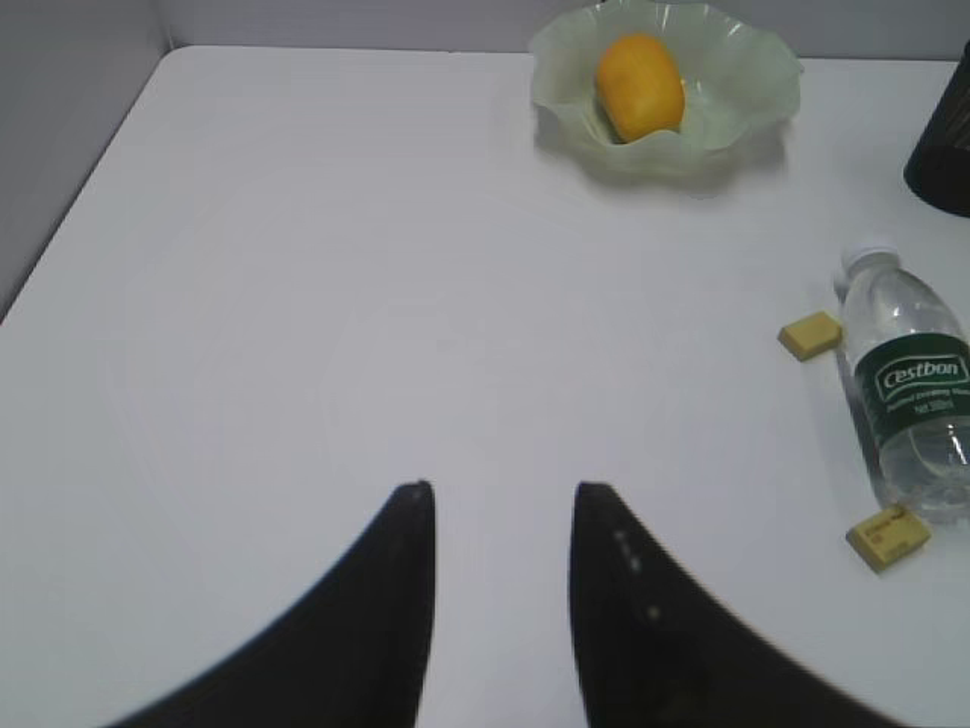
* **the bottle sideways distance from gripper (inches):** 8.4 right
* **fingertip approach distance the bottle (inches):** 10.2
